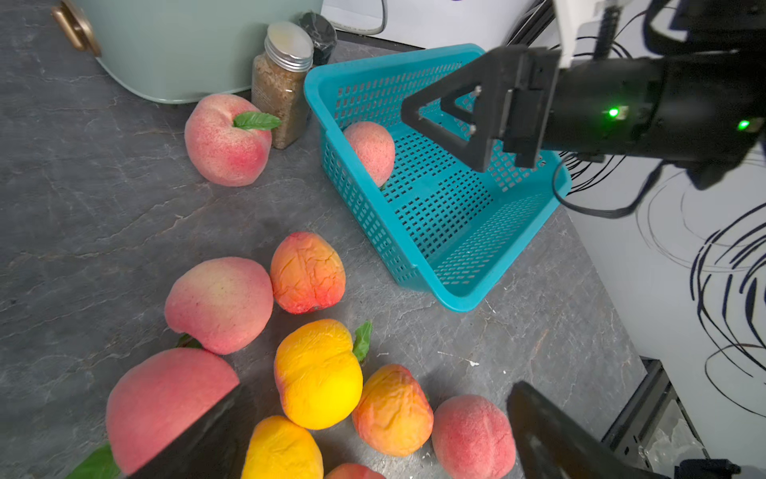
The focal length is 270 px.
1. Suppose a laser rangefinder on the camera measures both. Which reflection returns later, the pink peach at (x=163, y=394) or the jar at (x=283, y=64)?
A) the jar B) the pink peach
A)
2. Which sideways direction, right or left, would not bring the gripper nearer to the jar as the camera sees it?
A) right B) left
A)
3. When adding a border on one side to centre the pink peach at (x=163, y=394), which side gets the border, left or right?
A) left B) right
A)
4. If the image were rotated 180 degrees, which side of the jar would the pink peach at (x=163, y=394) be on, right or left?
A) right B) left
A)
5. Were the two exactly the same model, which would appear tinier in this gripper's view, the jar or the pink peach at (x=163, y=394)?
A) the pink peach B) the jar
B)
6. Ranking the objects by how close they appear to the image's bottom edge, closest first, does the pink peach at (x=163, y=394) rank above the jar?
A) yes B) no
A)
